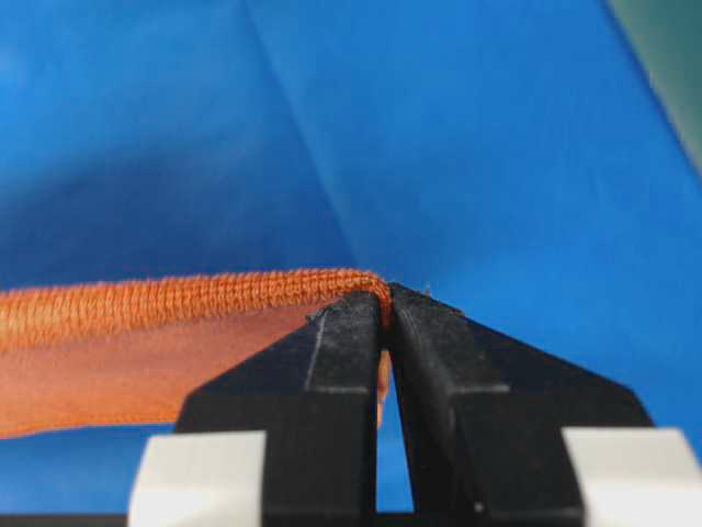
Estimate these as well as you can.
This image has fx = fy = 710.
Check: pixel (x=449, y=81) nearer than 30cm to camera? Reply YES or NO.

NO

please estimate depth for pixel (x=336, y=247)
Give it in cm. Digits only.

33.4

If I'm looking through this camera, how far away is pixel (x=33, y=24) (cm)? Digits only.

36.3

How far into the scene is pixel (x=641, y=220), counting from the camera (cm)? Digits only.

34.2

